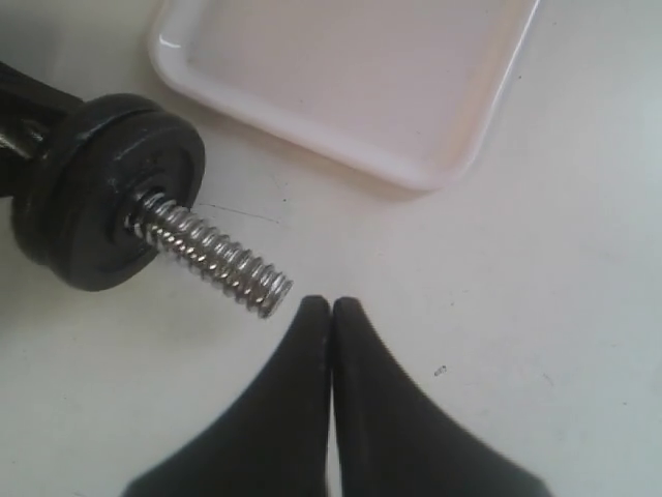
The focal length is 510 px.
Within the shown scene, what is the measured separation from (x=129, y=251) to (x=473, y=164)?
196mm

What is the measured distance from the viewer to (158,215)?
0.217 m

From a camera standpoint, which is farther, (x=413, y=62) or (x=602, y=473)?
(x=413, y=62)

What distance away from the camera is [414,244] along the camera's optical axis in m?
0.296

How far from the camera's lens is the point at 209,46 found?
325 millimetres

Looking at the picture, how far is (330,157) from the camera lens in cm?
30.7

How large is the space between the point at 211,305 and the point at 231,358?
32 mm

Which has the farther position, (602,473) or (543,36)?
(543,36)

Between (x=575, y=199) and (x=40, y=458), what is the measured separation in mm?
334

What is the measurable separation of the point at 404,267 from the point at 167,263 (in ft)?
0.457

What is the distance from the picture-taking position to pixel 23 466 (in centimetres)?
28.4

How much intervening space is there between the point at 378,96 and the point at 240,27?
9.9cm

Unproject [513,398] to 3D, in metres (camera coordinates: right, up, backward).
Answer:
(0.099, -0.093, -0.278)

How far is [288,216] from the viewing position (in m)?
0.303

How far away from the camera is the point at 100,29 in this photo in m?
0.332

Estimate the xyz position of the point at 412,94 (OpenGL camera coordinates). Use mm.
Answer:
(50, 81, -312)

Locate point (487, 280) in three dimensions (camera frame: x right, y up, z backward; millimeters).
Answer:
(90, -30, -290)

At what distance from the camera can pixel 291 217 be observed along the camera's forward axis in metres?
0.302

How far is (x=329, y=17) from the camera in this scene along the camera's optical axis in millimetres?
325

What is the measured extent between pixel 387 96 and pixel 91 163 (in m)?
0.180
